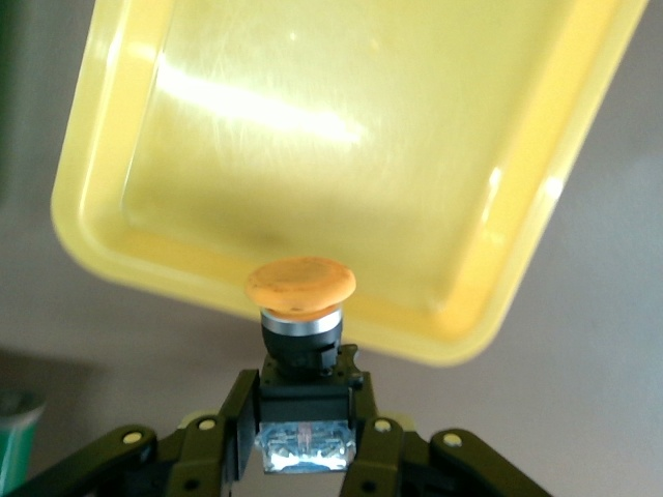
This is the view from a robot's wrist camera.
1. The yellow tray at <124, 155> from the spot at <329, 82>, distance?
0.122 metres
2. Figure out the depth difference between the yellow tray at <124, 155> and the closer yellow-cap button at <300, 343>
0.076 metres
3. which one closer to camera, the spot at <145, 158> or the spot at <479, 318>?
the spot at <145, 158>
